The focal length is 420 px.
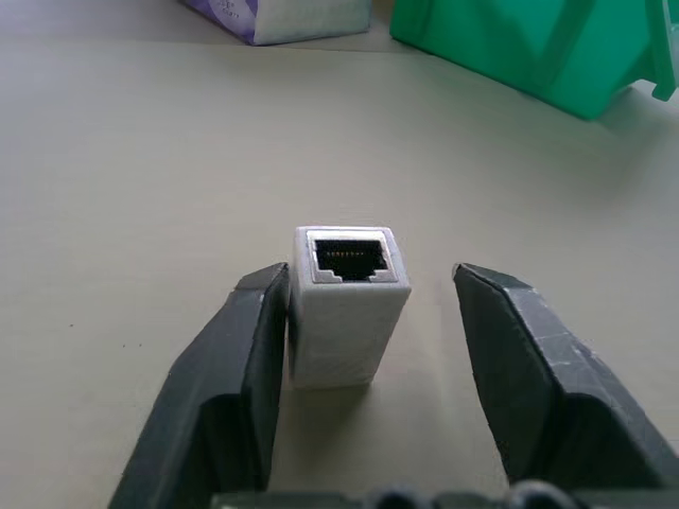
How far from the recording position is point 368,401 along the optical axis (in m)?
0.094

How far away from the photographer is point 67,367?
3.47 inches

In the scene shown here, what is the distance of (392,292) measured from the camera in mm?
83

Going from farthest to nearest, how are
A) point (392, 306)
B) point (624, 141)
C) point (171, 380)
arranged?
point (624, 141), point (392, 306), point (171, 380)

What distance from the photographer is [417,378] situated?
9.8 cm

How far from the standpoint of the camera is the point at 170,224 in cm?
12.2

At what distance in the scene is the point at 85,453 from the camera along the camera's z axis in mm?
77

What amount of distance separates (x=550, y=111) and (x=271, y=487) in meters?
0.234

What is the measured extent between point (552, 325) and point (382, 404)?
4.1 centimetres

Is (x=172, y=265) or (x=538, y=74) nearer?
(x=172, y=265)

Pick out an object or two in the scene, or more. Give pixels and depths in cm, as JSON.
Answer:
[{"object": "white coupler", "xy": [348, 302], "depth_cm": 8.3}]

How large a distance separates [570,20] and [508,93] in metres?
0.045

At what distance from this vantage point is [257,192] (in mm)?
139

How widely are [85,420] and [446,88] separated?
0.222 m

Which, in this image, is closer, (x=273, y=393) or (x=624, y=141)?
(x=273, y=393)

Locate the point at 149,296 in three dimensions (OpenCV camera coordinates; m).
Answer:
(-0.047, 0.010, 0.103)

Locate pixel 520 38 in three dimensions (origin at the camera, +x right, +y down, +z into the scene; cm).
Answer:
(9.8, -11.8, 22.3)

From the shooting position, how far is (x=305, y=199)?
0.140 m
